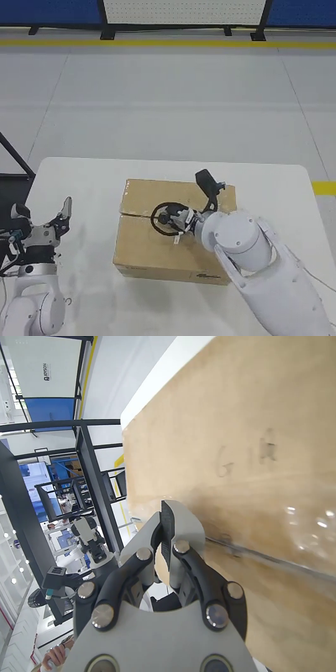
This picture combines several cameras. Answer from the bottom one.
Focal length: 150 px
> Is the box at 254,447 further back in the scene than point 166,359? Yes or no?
No.
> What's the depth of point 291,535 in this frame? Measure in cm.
It's 6.4 cm away.
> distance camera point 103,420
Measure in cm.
Roughly 67.3 cm.
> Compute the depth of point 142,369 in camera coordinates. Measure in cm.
Close to 129.4 cm.
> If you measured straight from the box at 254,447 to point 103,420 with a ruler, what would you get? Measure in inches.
roughly 30.1 in
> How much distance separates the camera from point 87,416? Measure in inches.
Estimated at 109.6 in.
